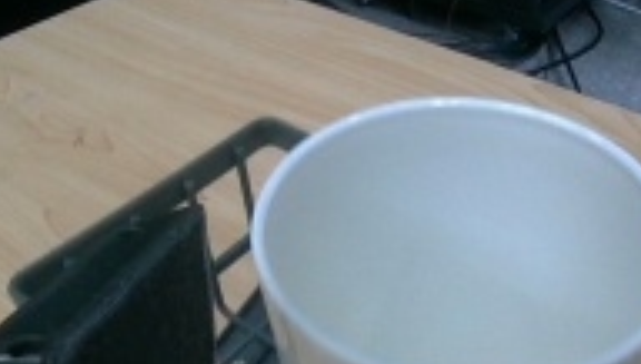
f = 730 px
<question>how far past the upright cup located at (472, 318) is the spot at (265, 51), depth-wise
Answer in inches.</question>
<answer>around 12.2 inches</answer>
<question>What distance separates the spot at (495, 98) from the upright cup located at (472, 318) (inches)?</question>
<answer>around 10.8 inches</answer>
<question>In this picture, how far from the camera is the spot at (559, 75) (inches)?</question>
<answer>around 61.1 inches</answer>
